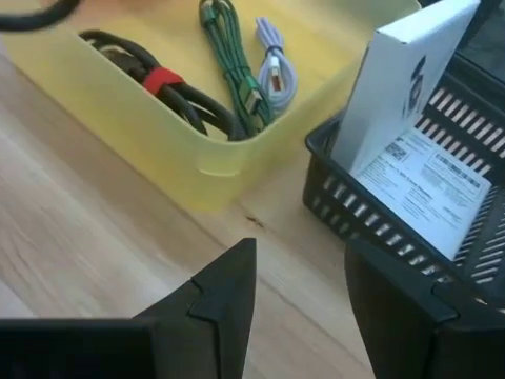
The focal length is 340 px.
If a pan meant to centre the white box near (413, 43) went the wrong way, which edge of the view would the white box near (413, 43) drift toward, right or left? right
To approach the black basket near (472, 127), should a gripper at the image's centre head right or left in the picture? right
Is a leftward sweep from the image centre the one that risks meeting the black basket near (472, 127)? no
